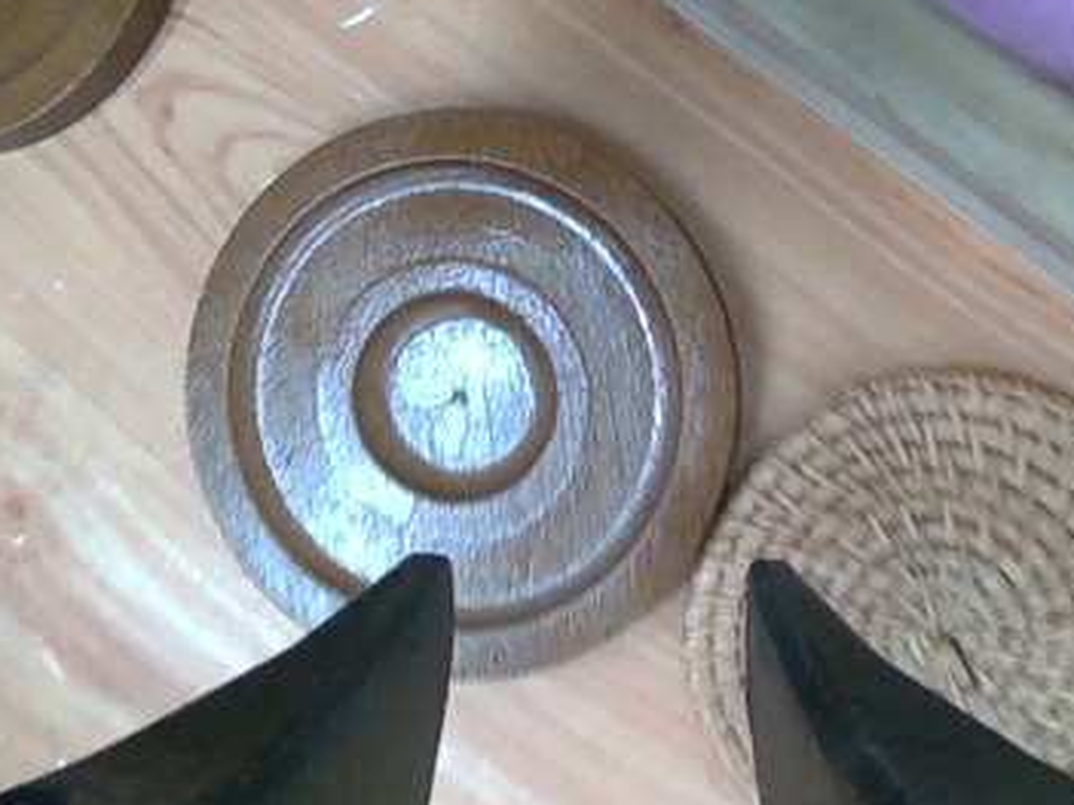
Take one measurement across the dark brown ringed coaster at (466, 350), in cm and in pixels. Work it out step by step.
Actual size ≈ 10.9 cm
Opposite edges: (204, 299), (725, 467)
Apparent size = √((725 − 204)² + (467 − 299)²) = 547 px
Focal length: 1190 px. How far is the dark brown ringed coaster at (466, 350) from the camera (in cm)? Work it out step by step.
Distance = focal length × actual size / apparent size = 1190 × 10.9 / 547 = 23.7 cm
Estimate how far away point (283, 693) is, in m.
0.10
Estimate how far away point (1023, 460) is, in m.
0.22
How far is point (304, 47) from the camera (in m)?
0.24
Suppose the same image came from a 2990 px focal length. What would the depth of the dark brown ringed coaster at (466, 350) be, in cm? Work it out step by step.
Distance = focal length × actual size / apparent size = 2990 × 10.9 / 547 = 59.6 cm
